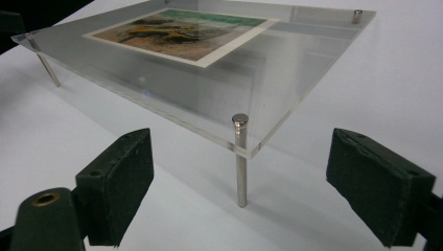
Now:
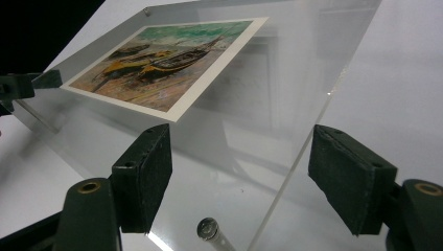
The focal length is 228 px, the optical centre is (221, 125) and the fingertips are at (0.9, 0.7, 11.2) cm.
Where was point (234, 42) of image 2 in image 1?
[252, 29]
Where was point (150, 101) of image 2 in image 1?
[179, 54]
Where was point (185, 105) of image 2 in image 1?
[212, 59]
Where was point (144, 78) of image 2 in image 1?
[171, 40]
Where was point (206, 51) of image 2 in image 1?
[228, 31]
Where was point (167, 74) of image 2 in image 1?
[193, 40]
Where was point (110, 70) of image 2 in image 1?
[135, 31]
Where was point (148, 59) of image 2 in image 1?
[174, 29]
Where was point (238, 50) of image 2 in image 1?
[255, 34]
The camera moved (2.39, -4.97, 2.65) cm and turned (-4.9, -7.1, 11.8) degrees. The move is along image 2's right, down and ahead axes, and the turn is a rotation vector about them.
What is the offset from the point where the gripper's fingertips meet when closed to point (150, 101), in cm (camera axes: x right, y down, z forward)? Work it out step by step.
In image 1: (179, 54)
Lens distortion: small
Corrected for the turn = (179, 54) rotated by (4.9, 7.1, -11.8) degrees = (191, 41)
Parallax in y = 41 - 101 = -60 px
Pixels from centre = 41 - 125 = -84 px
Depth = (focal length * move down - pixels from centre * move ahead) / parallax = (228 * (-4.97) - (-84) * 2.65) / (-60) = (-1133.16 - (-222.6)) / (-60) = -910.56 / (-60) = 15.2 cm
Right of the camera = (x - centre x) * depth / focal length = (150 - 221) * 15.2 / 228 = -4.7 cm
Down from the camera = (y - centre y) * depth / focal length = (101 - 125) * 15.2 / 228 = -1.6 cm
From the fingertips = (right, down, depth) - fingertips = (-4.7, -1.6, 15.2) - (0.9, 0.7, 11.2) = (-5.6, -2.3, 4.0) cm
Between the fingers? no
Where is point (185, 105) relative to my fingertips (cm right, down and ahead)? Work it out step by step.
In image 1: (212, 59)
Lens distortion: small
Corrected for the turn = (212, 59) rotated by (4.9, 7.1, -11.8) degrees = (225, 38)
Parallax in y = 38 - 105 = -67 px
Pixels from centre = 38 - 125 = -87 px
Depth = (focal length * move down - pixels from centre * move ahead) / parallax = (228 * (-4.97) - (-87) * 2.65) / (-67) = (-1133.16 - (-230.55)) / (-67) = -902.61 / (-67) = 13.5 cm
Right of the camera = (x - centre x) * depth / focal length = (185 - 221) * 13.5 / 228 = -2.1 cm
Down from the camera = (y - centre y) * depth / focal length = (105 - 125) * 13.5 / 228 = -1.2 cm
From the fingertips = (right, down, depth) - fingertips = (-2.1, -1.2, 13.5) - (0.9, 0.7, 11.2) = (-3.0, -1.9, 2.3) cm
Between the fingers? no
